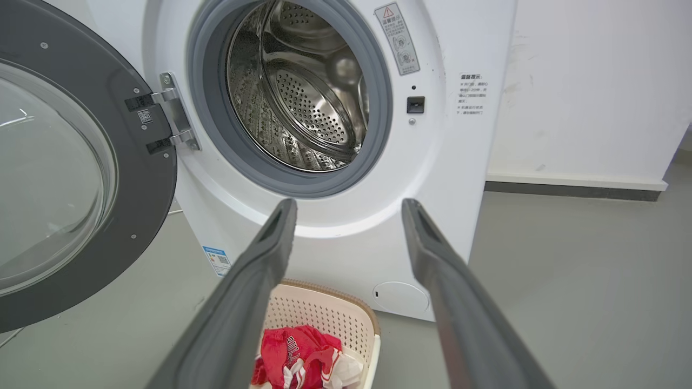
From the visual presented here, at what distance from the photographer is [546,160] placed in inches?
34.46

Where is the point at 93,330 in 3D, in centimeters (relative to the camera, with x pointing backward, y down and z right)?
(-67.5, 36.3, -65.3)

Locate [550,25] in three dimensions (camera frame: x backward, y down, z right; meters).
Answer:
(-0.690, -0.450, 0.557)

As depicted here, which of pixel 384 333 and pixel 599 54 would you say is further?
pixel 599 54

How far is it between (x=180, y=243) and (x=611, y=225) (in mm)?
1407

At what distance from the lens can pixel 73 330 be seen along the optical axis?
680mm

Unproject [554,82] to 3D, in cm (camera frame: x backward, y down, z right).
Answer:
(-75.7, -32.1, 61.8)

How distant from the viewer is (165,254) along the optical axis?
0.906 m

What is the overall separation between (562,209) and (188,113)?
3.589ft

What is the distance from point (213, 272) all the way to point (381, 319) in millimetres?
519

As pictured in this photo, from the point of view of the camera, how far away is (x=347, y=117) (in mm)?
794

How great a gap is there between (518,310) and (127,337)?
950 mm

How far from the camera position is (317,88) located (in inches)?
30.39

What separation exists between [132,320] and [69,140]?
55.9 cm

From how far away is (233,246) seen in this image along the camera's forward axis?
62.9 centimetres

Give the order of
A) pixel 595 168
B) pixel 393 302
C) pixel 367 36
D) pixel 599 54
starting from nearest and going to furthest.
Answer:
pixel 367 36, pixel 393 302, pixel 599 54, pixel 595 168

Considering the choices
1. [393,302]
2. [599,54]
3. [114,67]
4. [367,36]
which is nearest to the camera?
[367,36]

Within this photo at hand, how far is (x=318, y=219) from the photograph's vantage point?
1.709ft

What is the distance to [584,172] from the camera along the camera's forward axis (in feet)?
2.823

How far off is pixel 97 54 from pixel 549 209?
1183 mm

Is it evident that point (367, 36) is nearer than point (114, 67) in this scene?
Yes

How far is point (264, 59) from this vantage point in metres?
0.765

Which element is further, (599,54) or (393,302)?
(599,54)
